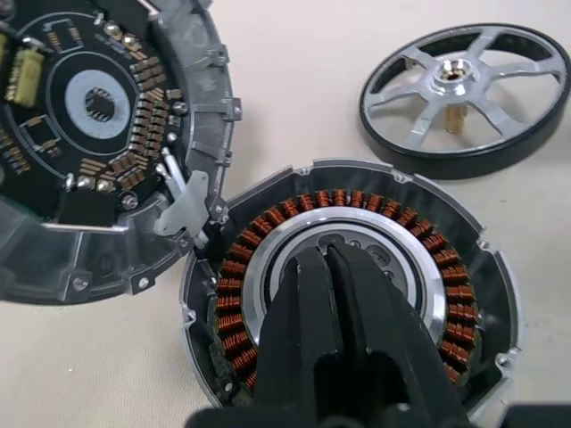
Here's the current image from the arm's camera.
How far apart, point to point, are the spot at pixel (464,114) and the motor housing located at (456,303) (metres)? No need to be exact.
0.09
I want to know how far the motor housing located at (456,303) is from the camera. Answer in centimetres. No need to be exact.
10
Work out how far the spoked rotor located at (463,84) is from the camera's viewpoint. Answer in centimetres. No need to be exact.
14
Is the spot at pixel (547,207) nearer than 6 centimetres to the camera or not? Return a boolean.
false
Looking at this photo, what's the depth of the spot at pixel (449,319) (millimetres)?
99
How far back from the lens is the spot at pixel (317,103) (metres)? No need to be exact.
0.18
